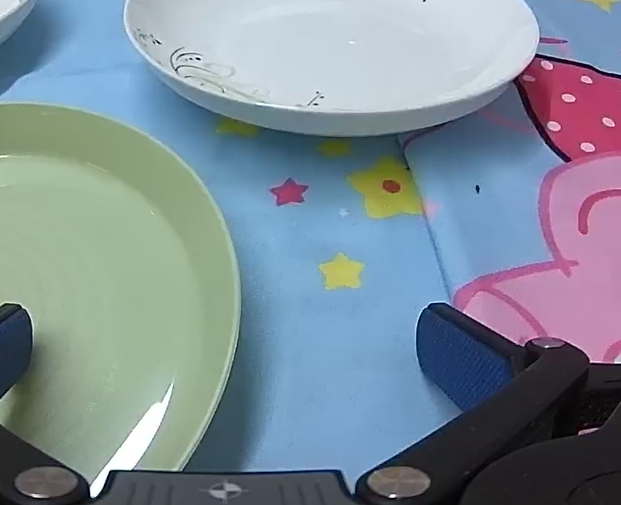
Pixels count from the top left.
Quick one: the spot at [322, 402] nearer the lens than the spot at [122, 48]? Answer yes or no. yes
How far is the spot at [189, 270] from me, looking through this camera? Depth: 16.0 centimeters.
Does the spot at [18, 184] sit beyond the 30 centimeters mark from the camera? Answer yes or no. no
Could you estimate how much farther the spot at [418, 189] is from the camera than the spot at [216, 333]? It's 6.1 centimeters farther away.
